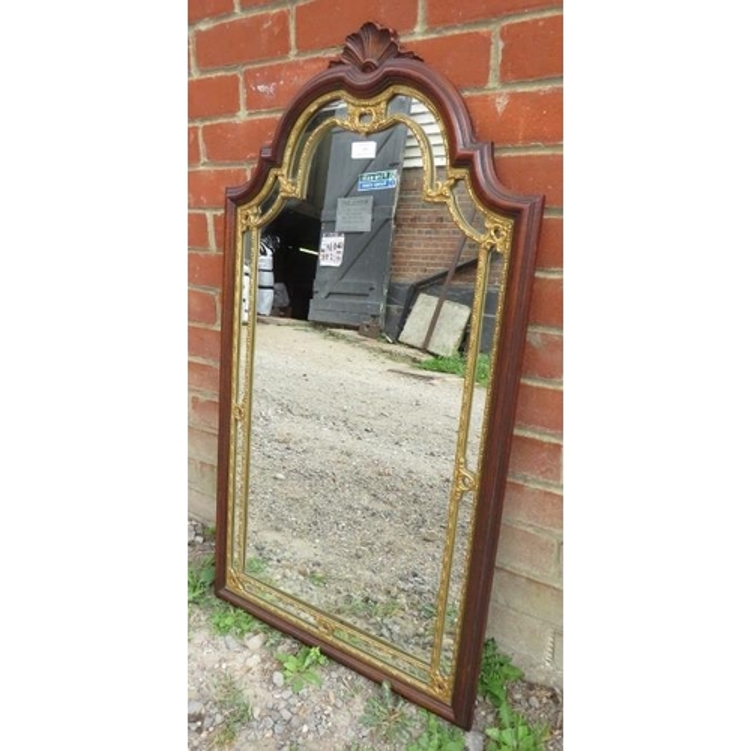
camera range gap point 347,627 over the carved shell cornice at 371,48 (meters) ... 0.20
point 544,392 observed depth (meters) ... 1.00
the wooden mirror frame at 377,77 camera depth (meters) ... 0.95
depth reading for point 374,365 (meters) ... 1.04
